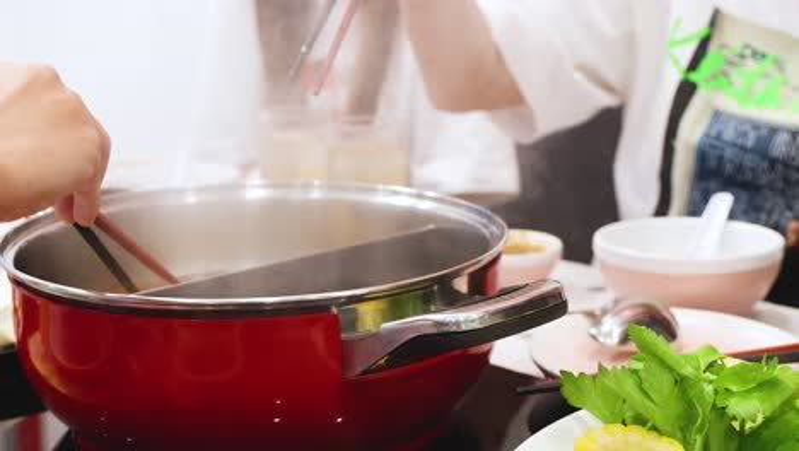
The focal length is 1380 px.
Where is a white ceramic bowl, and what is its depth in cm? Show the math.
Location: (682, 274)
Endpoints: (594, 253), (777, 270)
Size in the image = sqrt((777 - 594)^2 + (270 - 253)^2) = 184 px
True size: about 12.7 cm
Depth = focal length * true size / size in the image = 1380 * 12.7 / 184 = 95.2 cm
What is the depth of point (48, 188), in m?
0.726
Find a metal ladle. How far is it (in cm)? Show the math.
Location: (627, 316)
Endpoints: (569, 313), (675, 318)
Size in the image = sqrt((675 - 569)^2 + (318 - 313)^2) = 106 px
True size: about 6.8 cm
Depth = focal length * true size / size in the image = 1380 * 6.8 / 106 = 88.5 cm
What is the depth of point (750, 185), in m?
1.196
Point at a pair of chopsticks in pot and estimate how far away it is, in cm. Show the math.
Location: (127, 246)
Endpoints: (74, 224), (173, 284)
Size in the image = sqrt((173 - 74)^2 + (284 - 224)^2) = 116 px
True size: about 6.8 cm
Depth = focal length * true size / size in the image = 1380 * 6.8 / 116 = 80.9 cm
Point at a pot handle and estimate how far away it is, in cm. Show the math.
Location: (454, 328)
Endpoints: (344, 361), (564, 296)
Size in the image = sqrt((564 - 344)^2 + (361 - 296)^2) = 229 px
True size: about 11.5 cm
Depth = focal length * true size / size in the image = 1380 * 11.5 / 229 = 69.3 cm
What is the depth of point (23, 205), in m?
0.726
